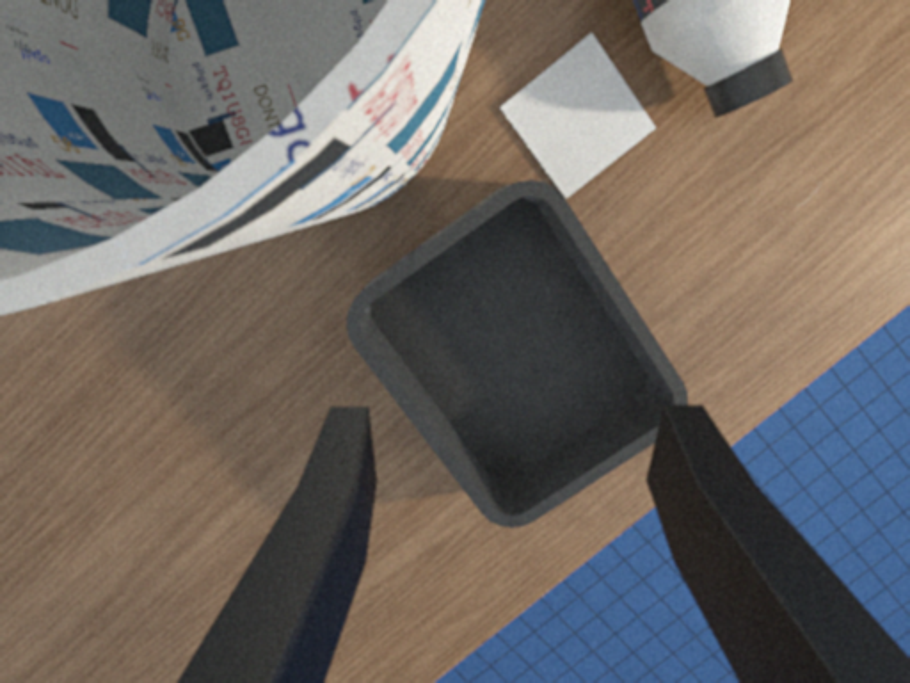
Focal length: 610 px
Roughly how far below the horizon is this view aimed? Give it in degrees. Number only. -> 78
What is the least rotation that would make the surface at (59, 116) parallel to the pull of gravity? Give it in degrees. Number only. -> 2
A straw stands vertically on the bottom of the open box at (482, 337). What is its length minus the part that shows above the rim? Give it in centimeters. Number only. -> 4
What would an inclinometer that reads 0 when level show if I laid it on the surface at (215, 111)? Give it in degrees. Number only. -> 0
